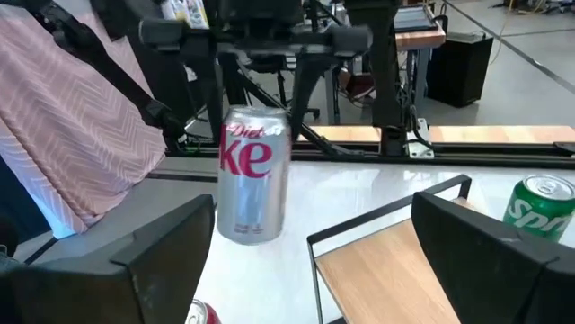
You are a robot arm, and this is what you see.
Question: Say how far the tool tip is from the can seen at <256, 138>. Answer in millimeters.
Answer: 139mm.

